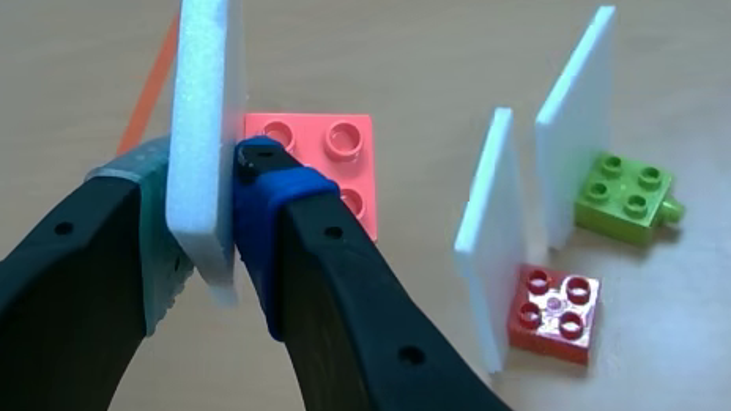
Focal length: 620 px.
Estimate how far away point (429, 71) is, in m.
0.41
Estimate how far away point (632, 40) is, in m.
0.35
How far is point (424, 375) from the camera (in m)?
0.06
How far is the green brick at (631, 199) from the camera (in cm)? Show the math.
Actual size ≈ 3.7 cm
Edges: (619, 239), (644, 163)
Size in the image = √((644 − 619)² + (239 − 163)²) = 80 px
Distance from the camera = focal length × actual size / size in the image = 620 × 3.7 / 80 = 28.7 cm
